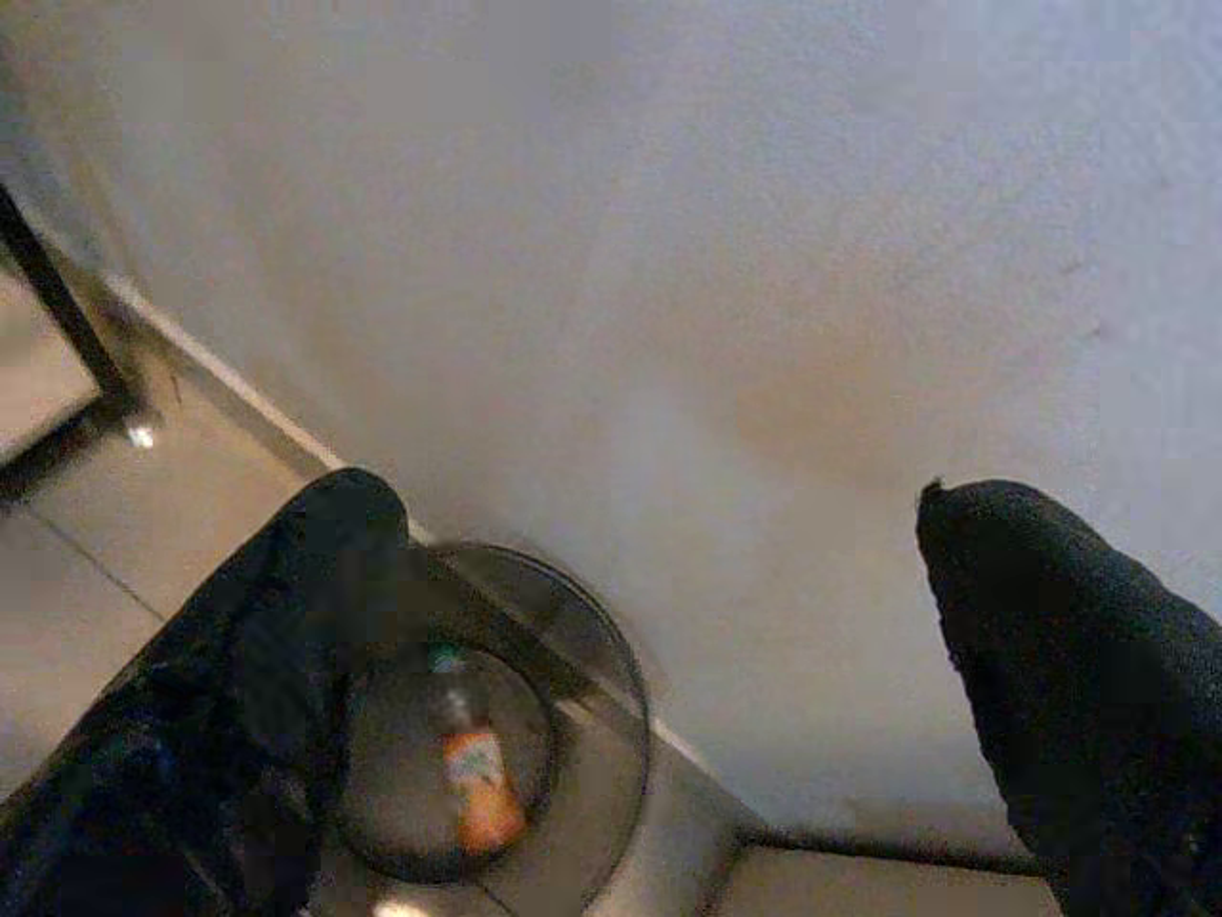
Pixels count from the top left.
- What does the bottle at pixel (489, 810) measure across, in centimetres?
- About 4.6 cm
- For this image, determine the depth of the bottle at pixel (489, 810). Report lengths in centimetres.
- About 65.0 cm
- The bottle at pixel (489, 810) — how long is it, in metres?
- About 0.170 m
